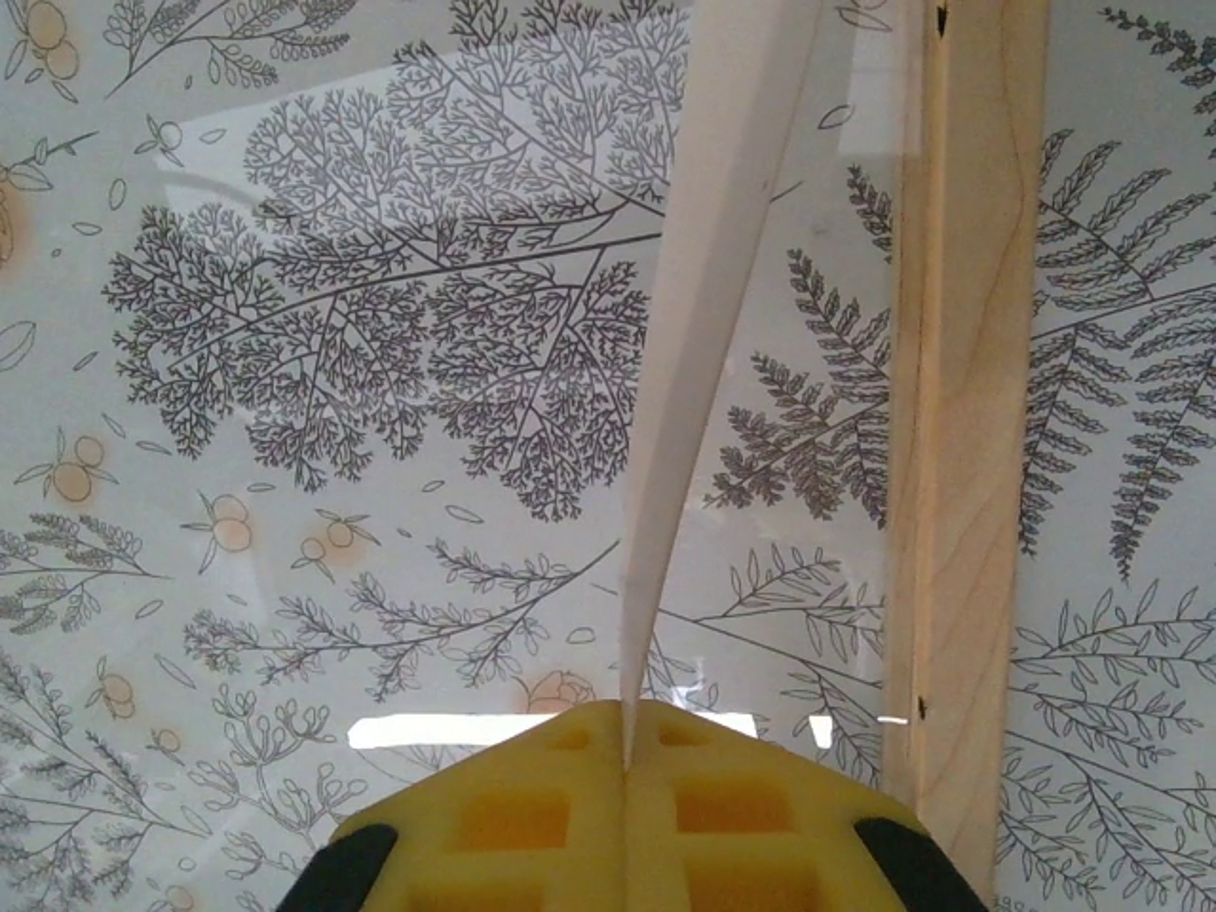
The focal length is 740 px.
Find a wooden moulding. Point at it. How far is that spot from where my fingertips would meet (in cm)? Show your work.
Where the fingertips would meet: pixel (622, 738), depth: about 9.3 cm
Wooden moulding: pixel (977, 56), depth: about 11.3 cm
Forward = object depth - fingertip depth = 11.3 - 9.3 = 2.0 cm
Right of the fingertips: about 5.5 cm
Down from the fingertips: about -9.7 cm
Total distance = sqrt(forward^2 + right^2 + down^2) = sqrt(2.0^2 + 5.5^2 + (-9.7)^2) = 11.3 cm
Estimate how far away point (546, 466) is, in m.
0.16
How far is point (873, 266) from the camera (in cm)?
14.1
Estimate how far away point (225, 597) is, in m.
0.19
